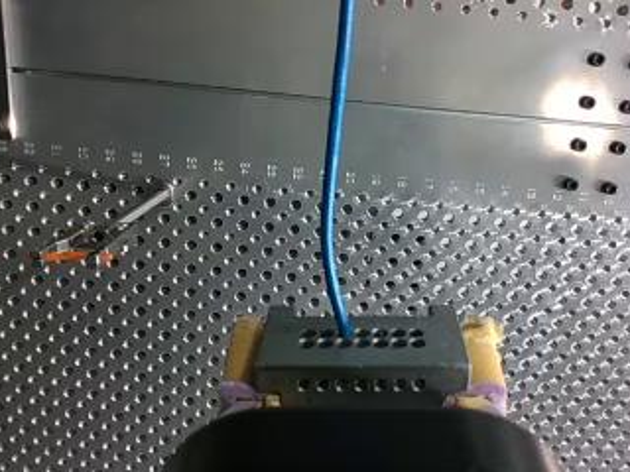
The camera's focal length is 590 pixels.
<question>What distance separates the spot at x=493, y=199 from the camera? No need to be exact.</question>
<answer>around 45 centimeters</answer>
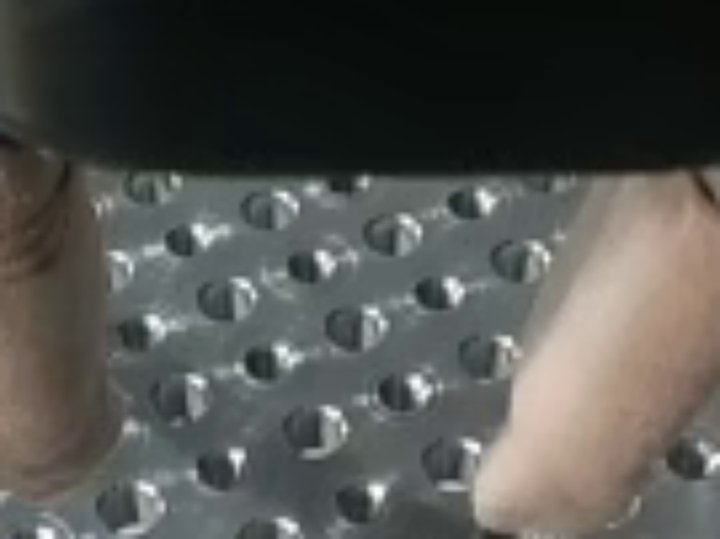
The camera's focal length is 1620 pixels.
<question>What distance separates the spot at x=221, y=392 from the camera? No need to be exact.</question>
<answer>around 23 centimeters</answer>
